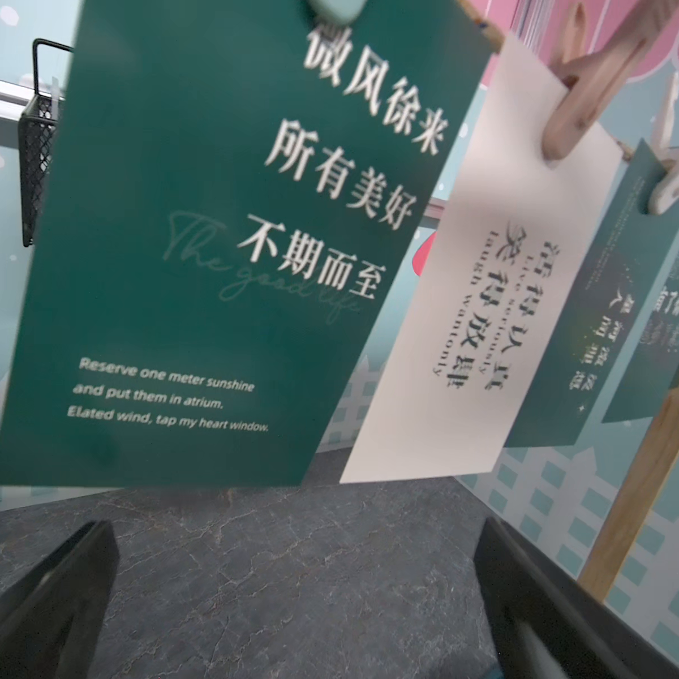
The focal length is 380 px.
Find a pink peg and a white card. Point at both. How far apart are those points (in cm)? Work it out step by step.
Pink peg: pixel (585, 82), depth ~ 12.9 cm
White card: pixel (478, 293), depth ~ 16.2 cm
Offset across the image ~ 6.8 cm
Depth offset = 16.2 - 12.9 = 3.3 cm
Distance = sqrt(offset across the image**2 + depth offset**2) = sqrt(6.8**2 + 3.3**2) = 7.6 cm
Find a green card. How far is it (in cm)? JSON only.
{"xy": [214, 235], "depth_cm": 10.0}
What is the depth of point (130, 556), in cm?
42.4
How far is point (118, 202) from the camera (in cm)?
8.7
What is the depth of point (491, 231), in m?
0.150
